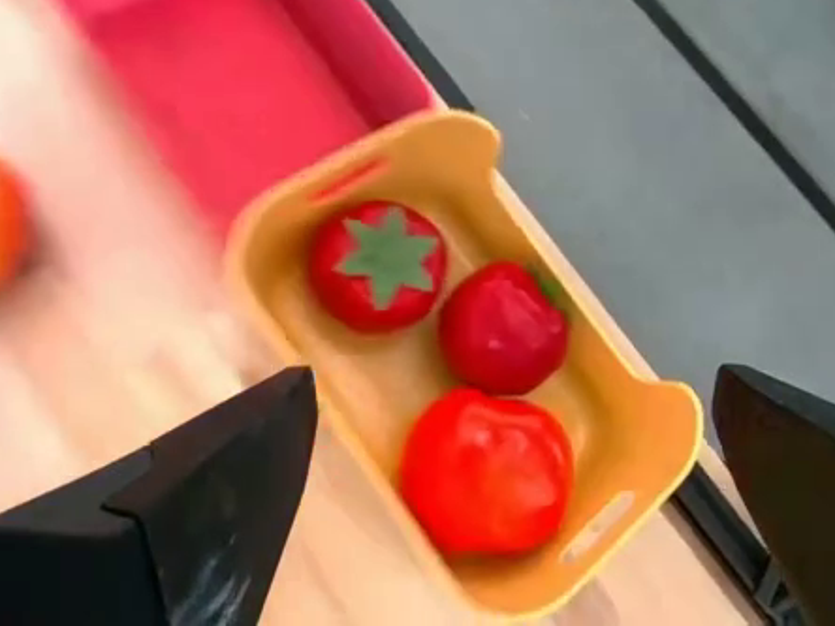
Tell me how wide the red tomato located at 486,457 is.
Answer: 78 mm
Give the depth of the red tomato located at 486,457 relative to the camera.
Answer: 264 mm
